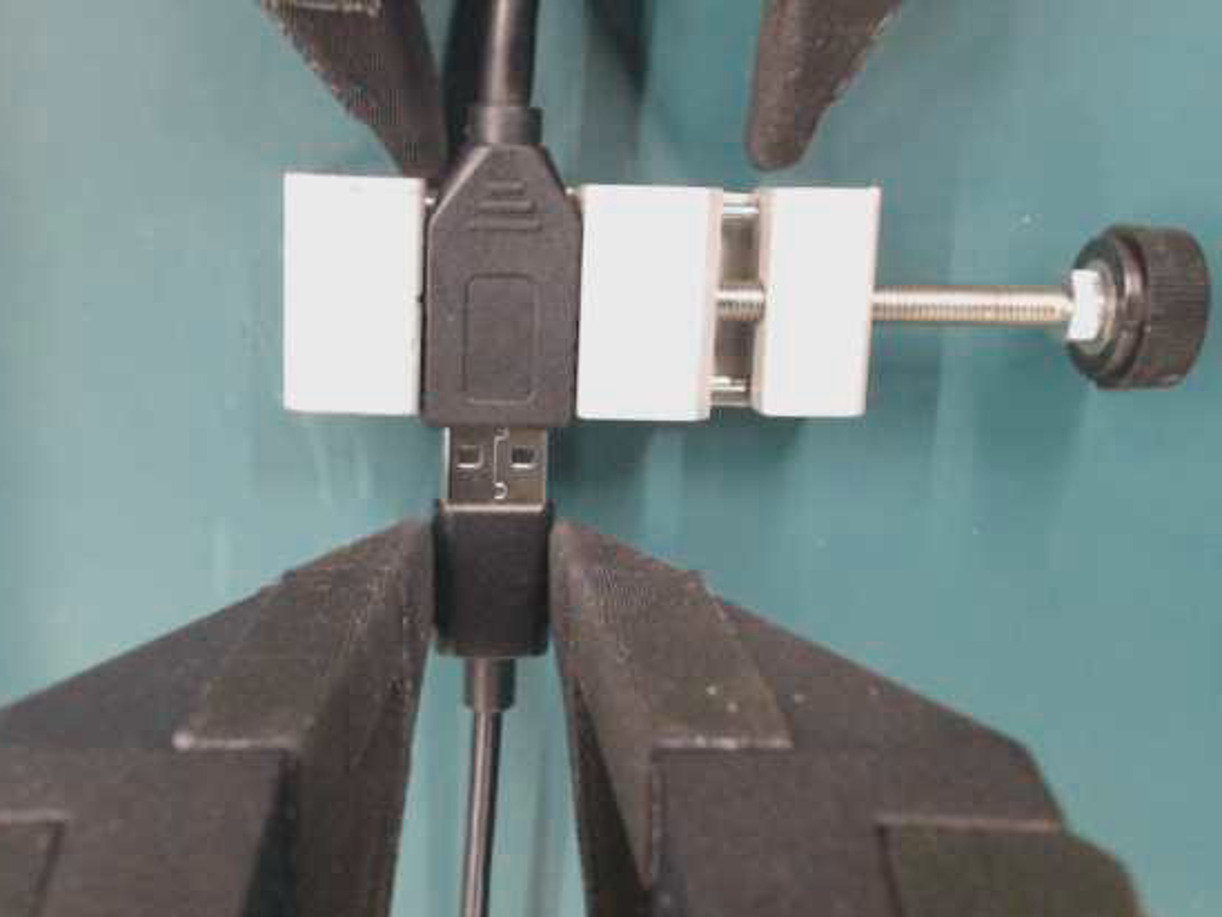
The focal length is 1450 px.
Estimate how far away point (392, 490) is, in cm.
18.3
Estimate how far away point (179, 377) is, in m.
0.178
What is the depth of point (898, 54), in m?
0.177
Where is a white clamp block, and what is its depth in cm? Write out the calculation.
Position in the image: (355, 232)
Edges: (349, 413), (355, 175)
Apparent size = sqrt((355 - 349)^2 + (413 - 175)^2) = 238 px
Actual size ≈ 2.8 cm
Distance from the camera = focal length * actual size / apparent size = 1450 * 2.8 / 238 = 17.1 cm
